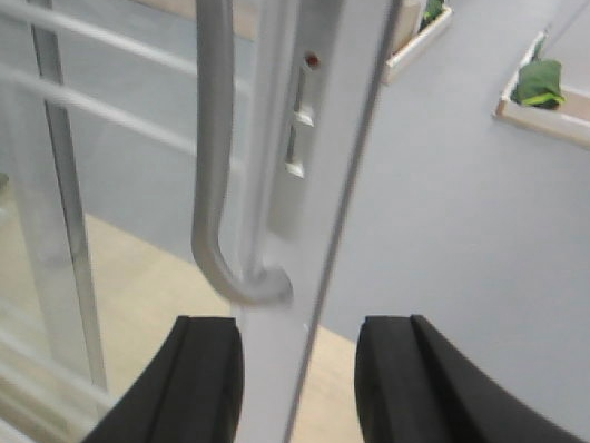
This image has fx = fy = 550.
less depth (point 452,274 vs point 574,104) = point 452,274
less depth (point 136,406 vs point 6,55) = point 136,406
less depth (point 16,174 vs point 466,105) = point 16,174
